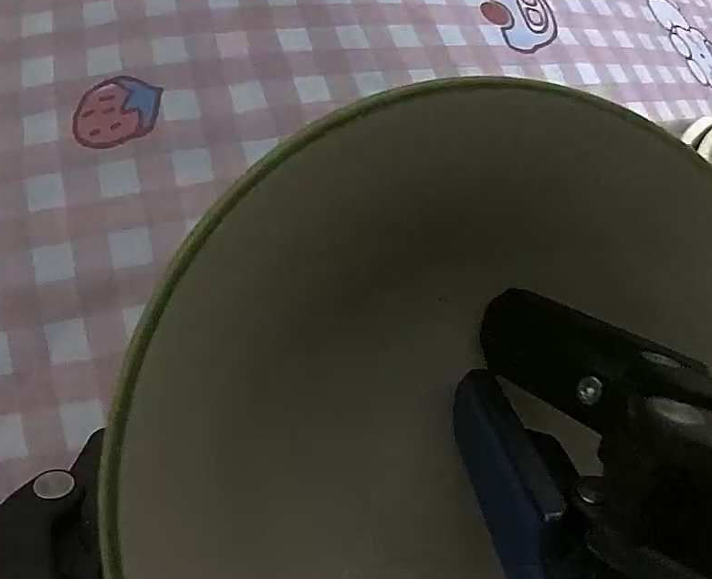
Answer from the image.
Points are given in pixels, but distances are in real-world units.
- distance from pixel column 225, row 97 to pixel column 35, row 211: 3 inches
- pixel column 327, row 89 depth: 8 inches
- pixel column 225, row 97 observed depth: 7 inches
